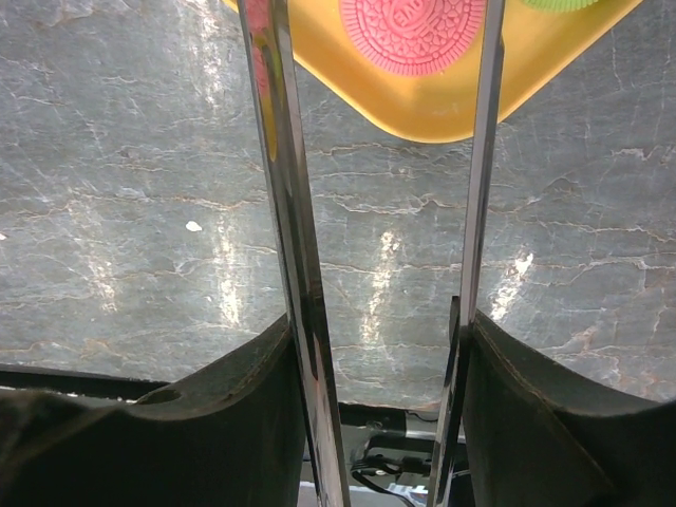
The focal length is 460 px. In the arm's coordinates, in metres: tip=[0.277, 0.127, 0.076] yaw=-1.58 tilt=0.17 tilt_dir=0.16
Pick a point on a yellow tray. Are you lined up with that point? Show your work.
Yellow tray: pixel (420, 108)
Going straight down, the gripper lands at: (388, 193)
Error right in the picture ≈ 0.013 m
Error up in the picture ≈ 0.043 m
Picture right, in the arm's axes = (cos(yaw), sin(yaw)) = (cos(-1.58), sin(-1.58)) = (-0.009, -1.000)
Picture up, in the arm's axes = (-sin(yaw), cos(yaw)) = (1.000, -0.009)
Move = error right * picture right + error up * picture up = 0.013 * (-0.009, -1.000) + 0.043 * (1.000, -0.009) = (0.043, -0.013) m
Target = tip + move = (0.277, 0.127) + (0.043, -0.013) = (0.320, 0.114) m
Distance to move = sqrt(0.043^2 + (-0.013)^2) = 0.045 m
Lined up (within 0.02 m)? 0.045 >= 0.02, so no
